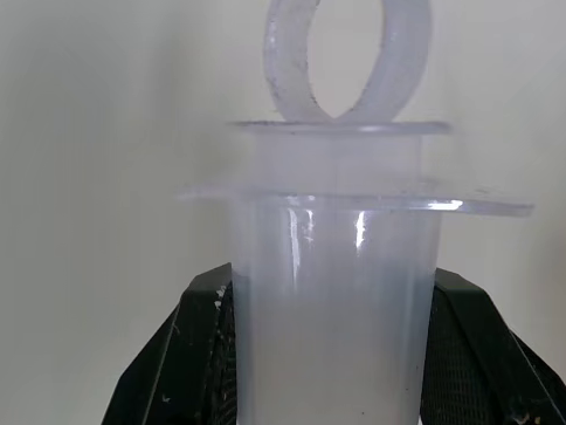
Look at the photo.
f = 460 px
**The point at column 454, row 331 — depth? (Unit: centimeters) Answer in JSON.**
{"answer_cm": 6.9}

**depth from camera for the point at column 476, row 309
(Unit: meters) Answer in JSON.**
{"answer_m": 0.070}

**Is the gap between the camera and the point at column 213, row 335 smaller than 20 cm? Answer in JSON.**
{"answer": true}

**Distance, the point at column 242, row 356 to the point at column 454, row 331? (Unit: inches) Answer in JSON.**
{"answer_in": 1.4}

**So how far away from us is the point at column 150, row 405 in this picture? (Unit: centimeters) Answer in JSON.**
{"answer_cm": 5.9}

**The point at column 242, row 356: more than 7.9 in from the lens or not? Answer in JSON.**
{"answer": false}

